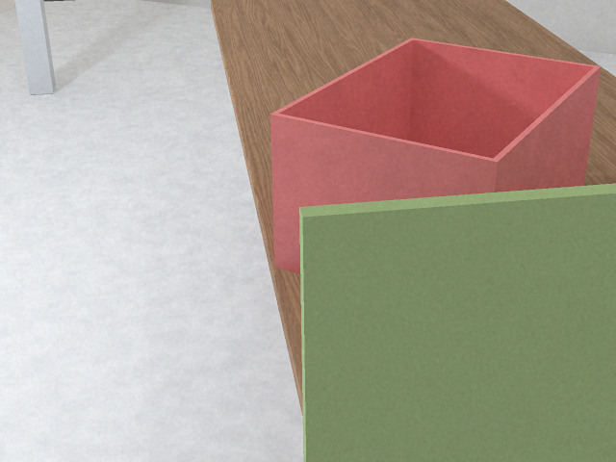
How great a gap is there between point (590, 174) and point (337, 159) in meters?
0.580

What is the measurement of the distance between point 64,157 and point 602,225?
9.328ft

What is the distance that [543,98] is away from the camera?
1359 millimetres

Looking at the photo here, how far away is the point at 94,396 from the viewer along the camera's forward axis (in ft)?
6.993

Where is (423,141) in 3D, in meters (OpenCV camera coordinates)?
(0.190, -0.146, 1.498)

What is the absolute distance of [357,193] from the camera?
3.675 ft

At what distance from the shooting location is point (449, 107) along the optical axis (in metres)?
1.448

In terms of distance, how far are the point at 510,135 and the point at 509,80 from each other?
0.286ft

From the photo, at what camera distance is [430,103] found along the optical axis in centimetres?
146.3

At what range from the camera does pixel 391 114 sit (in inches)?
56.27

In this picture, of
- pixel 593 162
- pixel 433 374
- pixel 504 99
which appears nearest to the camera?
pixel 433 374

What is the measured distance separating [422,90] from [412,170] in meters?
0.431

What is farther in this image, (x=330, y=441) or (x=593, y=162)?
(x=593, y=162)

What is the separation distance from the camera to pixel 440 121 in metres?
1.467

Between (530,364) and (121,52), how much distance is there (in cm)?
402.8

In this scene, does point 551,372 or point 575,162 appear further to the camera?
point 575,162

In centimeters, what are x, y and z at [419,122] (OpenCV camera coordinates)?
(18.1, -17.7, 148.8)

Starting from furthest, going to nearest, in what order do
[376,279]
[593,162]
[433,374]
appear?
[593,162]
[433,374]
[376,279]

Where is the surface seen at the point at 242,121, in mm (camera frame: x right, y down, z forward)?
(-126, -208, 1739)

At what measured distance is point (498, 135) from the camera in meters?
1.422

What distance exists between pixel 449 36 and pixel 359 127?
39.41 inches

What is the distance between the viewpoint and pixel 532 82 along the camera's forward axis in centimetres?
135.8

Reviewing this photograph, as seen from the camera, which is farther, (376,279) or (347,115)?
(347,115)
